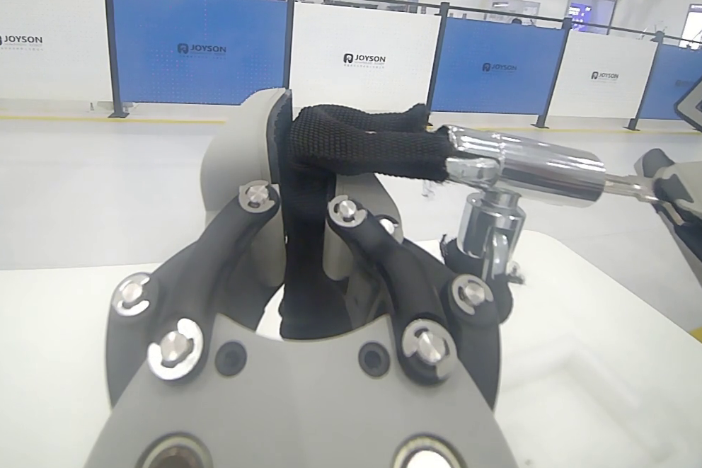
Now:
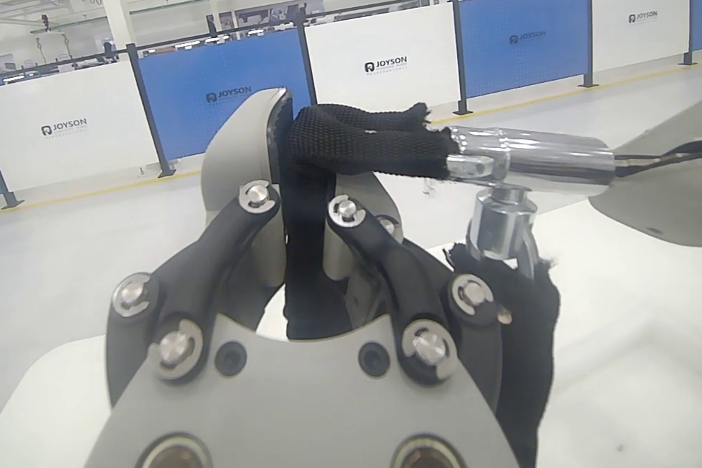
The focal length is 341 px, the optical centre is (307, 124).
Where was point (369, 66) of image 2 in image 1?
[347, 58]
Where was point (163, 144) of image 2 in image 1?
[120, 84]
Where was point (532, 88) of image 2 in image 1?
[490, 116]
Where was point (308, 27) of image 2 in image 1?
[297, 3]
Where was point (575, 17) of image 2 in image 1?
[545, 60]
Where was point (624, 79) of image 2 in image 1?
[571, 128]
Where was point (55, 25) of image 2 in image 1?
out of view
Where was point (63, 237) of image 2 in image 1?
out of view
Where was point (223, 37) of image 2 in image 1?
out of view
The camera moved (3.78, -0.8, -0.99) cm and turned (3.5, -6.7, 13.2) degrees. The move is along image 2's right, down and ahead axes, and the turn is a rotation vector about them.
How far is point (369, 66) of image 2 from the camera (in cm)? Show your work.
In image 1: (347, 58)
Lens distortion: small
Corrected for the turn = (347, 58) rotated by (-3.5, 6.7, -13.2) degrees = (373, 66)
Shift in x = 373 - 369 = 4 px, too small to triangulate
Depth by eye ~ 303.2 cm
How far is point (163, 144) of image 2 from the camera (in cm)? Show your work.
In image 1: (120, 84)
Lens distortion: small
Corrected for the turn = (120, 84) rotated by (-3.5, 6.7, -13.2) degrees = (167, 143)
Shift in x = 167 - 163 = 4 px, too small to triangulate
Depth by eye ~ 301.0 cm
